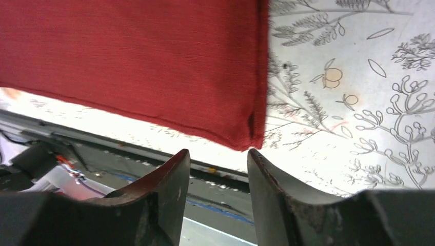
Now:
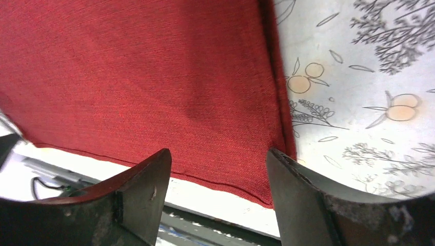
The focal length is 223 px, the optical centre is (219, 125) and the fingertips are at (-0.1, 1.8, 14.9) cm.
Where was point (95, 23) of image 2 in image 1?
out of view
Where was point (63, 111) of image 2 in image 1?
[28, 40]
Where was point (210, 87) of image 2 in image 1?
out of view
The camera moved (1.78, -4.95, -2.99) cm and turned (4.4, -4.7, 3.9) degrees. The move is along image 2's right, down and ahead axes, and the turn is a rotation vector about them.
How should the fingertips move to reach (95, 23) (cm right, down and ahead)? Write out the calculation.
In image 1: out of view, so can't triangulate
Estimated depth ≈ 15.6 cm
Right of the camera = (x − centre x) × depth / focal length = (95 − 219) × 15.6 / 223 = -8.7 cm
Down from the camera = (y − centre y) × depth / focal length = (23 − 125) × 15.6 / 223 = -7.1 cm
Offset = (right, down, depth) − fingertips = (-8.7, -7.1, 15.6) − (-0.1, 1.8, 14.9) = (-8.6, -8.9, 0.7) cm
Between the fingers? no
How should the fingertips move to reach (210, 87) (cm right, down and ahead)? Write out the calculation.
In image 1: out of view, so can't triangulate
Estimated depth ≈ 14.3 cm
Right of the camera = (x − centre x) × depth / focal length = (210 − 219) × 14.3 / 223 = -0.6 cm
Down from the camera = (y − centre y) × depth / focal length = (87 − 125) × 14.3 / 223 = -2.4 cm
Offset = (right, down, depth) − fingertips = (-0.6, -2.4, 14.3) − (-0.1, 1.8, 14.9) = (-0.5, -4.2, -0.6) cm
Between the fingers? no
